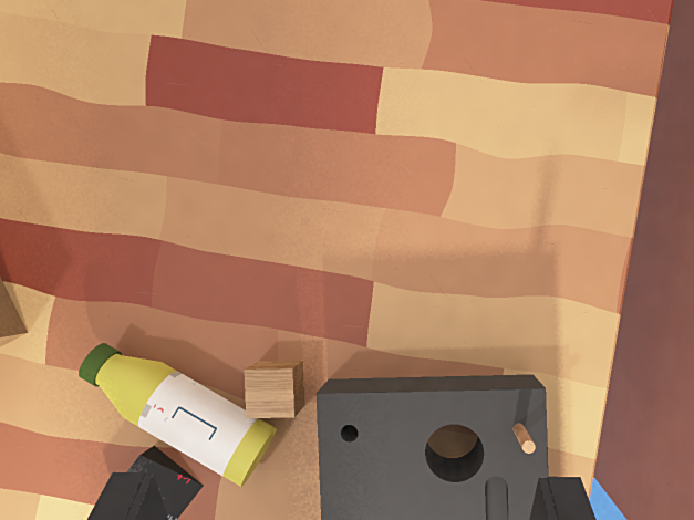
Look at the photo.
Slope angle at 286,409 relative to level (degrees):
0
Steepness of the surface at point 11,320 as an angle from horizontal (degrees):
90
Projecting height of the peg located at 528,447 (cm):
4.0
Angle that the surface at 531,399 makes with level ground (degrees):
0
